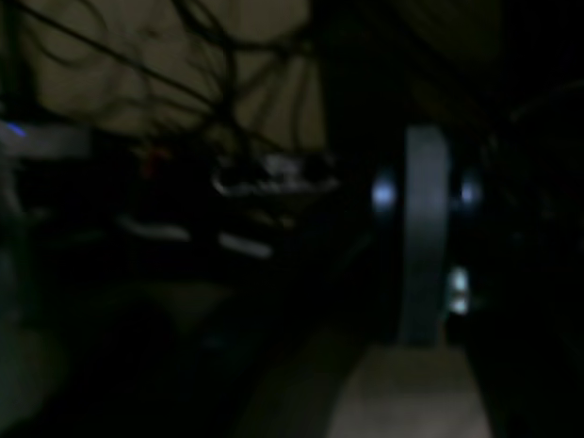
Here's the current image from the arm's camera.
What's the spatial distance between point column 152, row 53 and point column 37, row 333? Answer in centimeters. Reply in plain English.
Going straight from point column 152, row 53 to point column 37, row 333 covers 58.0 cm.

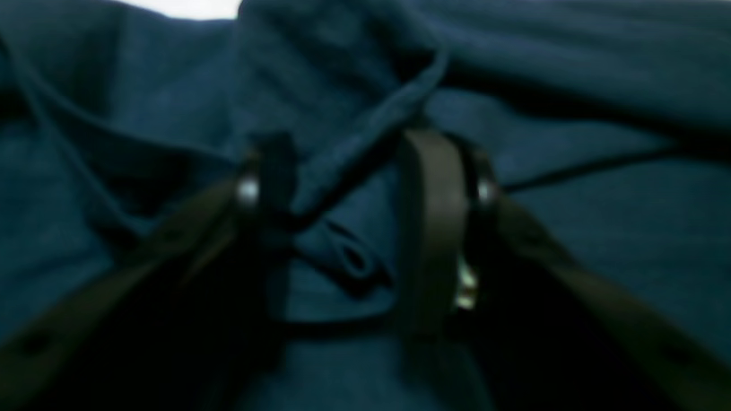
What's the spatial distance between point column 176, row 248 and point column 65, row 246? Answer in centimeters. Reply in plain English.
Going straight from point column 176, row 248 to point column 65, row 246 covers 5.1 cm.

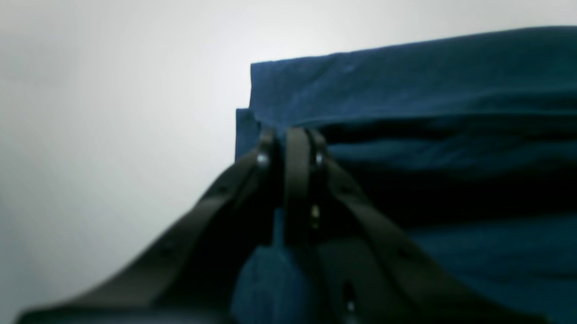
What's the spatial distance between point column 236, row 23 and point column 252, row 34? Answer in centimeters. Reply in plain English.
Going straight from point column 236, row 23 to point column 252, row 34 covers 1.9 cm.

